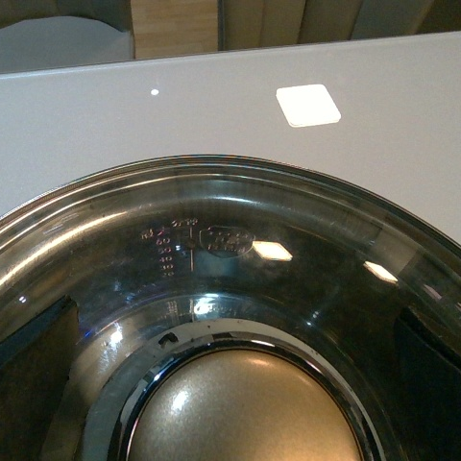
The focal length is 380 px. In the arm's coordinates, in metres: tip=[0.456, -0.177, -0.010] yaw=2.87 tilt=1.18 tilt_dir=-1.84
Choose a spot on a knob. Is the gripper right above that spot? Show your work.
Knob: pixel (248, 404)
Where the gripper would land: (201, 442)
Error right in the picture ~ 0.002 m
Error up in the picture ~ -0.024 m, after correcting for the viewing angle (in raw pixels, the point is above the landing spot)
Picture right, in the arm's axes = (cos(yaw), sin(yaw)) = (cos(2.87), sin(2.87)) = (-0.963, 0.268)
Picture up, in the arm's axes = (-sin(yaw), cos(yaw)) = (-0.268, -0.963)
Move = error right * picture right + error up * picture up = 0.002 * (-0.963, 0.268) + (-0.024) * (-0.268, -0.963) = (0.005, 0.024) m
New position = tip + move = (0.456, -0.177) + (0.005, 0.024) = (0.461, -0.153) m
Distance to move = sqrt(0.005**2 + 0.024**2) = 0.025 m
Lined up (within 0.02 m)? 0.025 >= 0.02, so no
